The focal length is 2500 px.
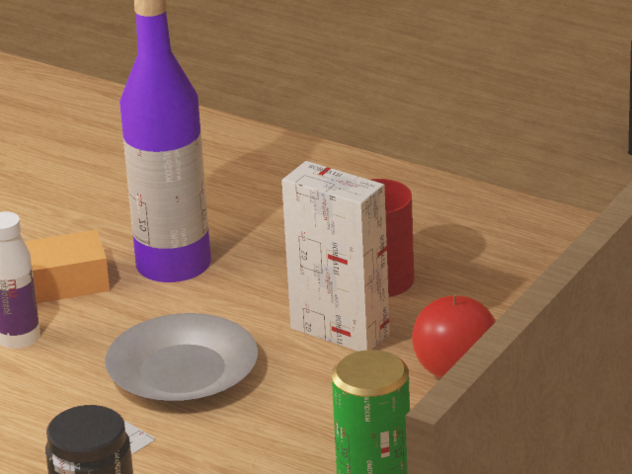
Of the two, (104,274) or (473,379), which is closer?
(473,379)

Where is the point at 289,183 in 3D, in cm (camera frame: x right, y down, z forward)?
(-2.4, -5.0, 230.9)

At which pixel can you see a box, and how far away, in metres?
(336,256), 2.319 metres

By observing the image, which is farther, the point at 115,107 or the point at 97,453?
the point at 115,107

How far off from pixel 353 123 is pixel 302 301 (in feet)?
7.51

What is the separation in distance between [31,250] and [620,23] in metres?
2.66

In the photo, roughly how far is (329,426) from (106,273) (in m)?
0.32

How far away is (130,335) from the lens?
2.38m

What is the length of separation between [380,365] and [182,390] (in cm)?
26.0

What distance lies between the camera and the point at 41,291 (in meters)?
2.45

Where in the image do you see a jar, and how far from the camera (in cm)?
(88, 442), 207.0 cm

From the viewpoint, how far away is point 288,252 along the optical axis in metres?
2.35

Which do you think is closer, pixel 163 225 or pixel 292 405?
pixel 292 405

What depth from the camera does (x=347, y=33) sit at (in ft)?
16.26

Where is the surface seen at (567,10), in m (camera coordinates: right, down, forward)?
(0.503, -0.453, 4.996)

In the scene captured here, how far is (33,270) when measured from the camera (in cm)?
243.9

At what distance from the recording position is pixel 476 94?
4.72 m

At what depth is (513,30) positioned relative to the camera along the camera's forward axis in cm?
493.5

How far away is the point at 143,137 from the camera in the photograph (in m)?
2.40
